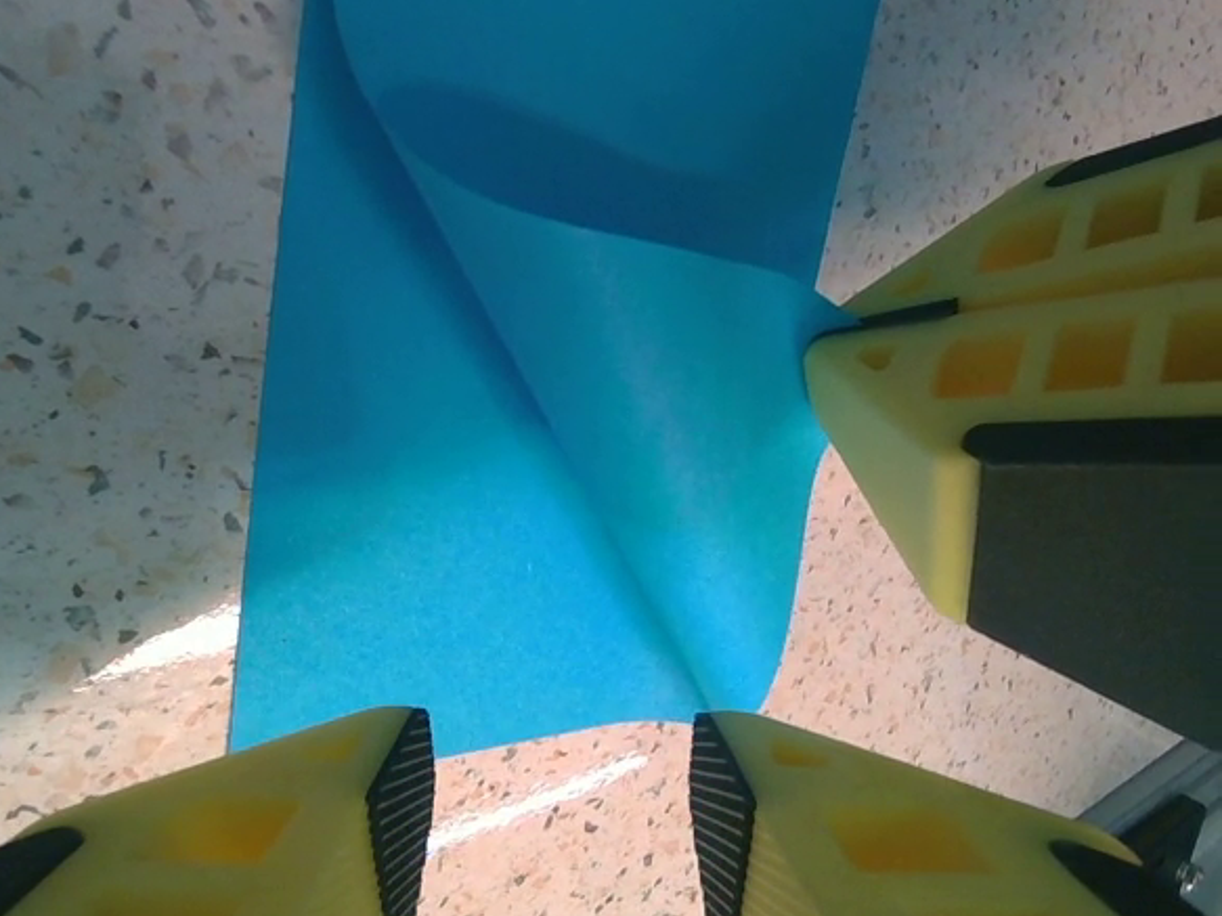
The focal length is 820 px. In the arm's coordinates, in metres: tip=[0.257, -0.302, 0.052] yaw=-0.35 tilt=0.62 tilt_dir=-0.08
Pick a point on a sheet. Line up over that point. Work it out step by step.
Sheet: pixel (512, 472)
Where the gripper would land: (411, 601)
Error right in the picture: about 0.018 m
Error up in the picture: about 0.017 m
Picture right, in the arm's axes = (cos(yaw), sin(yaw)) = (cos(-0.35), sin(-0.35)) = (0.939, -0.343)
Picture up, in the arm's axes = (-sin(yaw), cos(yaw)) = (0.343, 0.939)
Move = error right * picture right + error up * picture up = 0.018 * (0.939, -0.343) + 0.017 * (0.343, 0.939) = (0.023, 0.010) m
Goal = tip + move = (0.257, -0.302) + (0.023, 0.010) = (0.280, -0.292) m
Length of the move = sqrt(0.023^2 + 0.010^2) = 0.025 m
Lined up already (within 0.02 m)? 0.025 >= 0.02, so no
